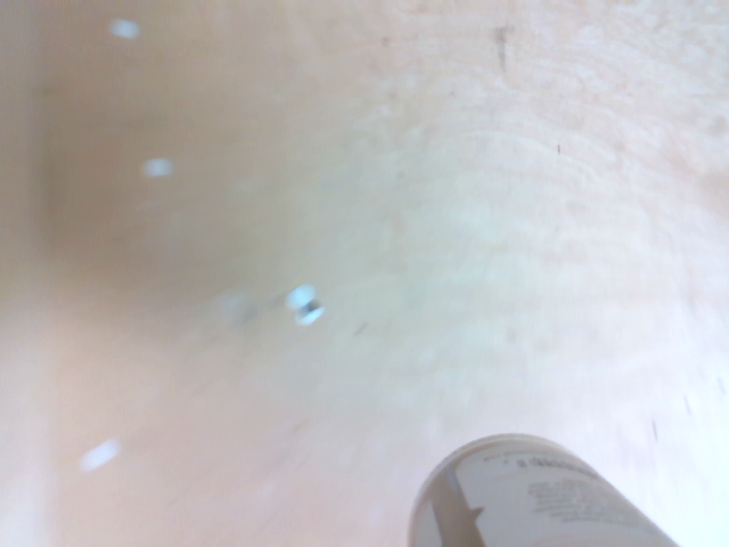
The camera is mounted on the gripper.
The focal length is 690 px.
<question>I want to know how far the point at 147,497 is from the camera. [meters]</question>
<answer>Around 0.285 m</answer>
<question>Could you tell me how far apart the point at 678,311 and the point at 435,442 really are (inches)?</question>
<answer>Around 5.0 in</answer>
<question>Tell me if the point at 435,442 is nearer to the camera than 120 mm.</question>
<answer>No</answer>
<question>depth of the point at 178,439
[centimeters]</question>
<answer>Around 28.6 cm</answer>
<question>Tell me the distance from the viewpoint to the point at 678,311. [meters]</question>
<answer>Around 0.317 m</answer>
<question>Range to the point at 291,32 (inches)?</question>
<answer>Around 11.4 in</answer>
